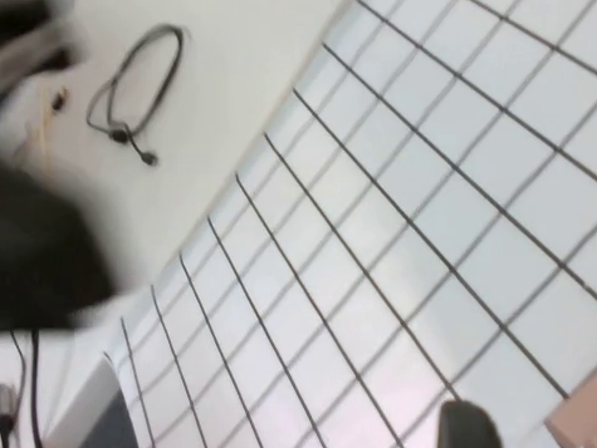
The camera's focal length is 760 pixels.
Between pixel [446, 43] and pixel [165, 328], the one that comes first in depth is pixel [446, 43].
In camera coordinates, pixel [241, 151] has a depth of 616 millimeters.
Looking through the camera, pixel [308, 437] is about 433 millimeters away.
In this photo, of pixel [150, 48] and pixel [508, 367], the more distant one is pixel [150, 48].
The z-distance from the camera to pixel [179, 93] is 747 millimeters.
